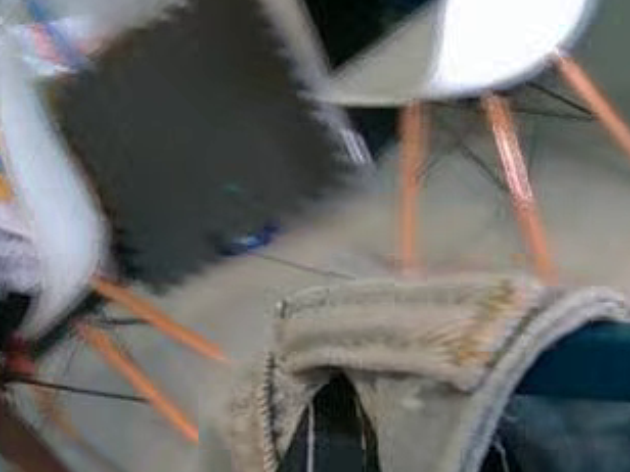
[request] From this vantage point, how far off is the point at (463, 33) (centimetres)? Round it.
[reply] 103 centimetres
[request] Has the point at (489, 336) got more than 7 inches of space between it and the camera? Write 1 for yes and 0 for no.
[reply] 0
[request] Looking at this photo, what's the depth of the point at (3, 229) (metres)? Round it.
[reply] 1.01 metres
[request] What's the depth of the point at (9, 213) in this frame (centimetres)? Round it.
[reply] 102 centimetres
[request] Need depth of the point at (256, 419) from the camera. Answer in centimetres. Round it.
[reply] 12 centimetres
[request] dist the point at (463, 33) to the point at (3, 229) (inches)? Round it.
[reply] 24 inches
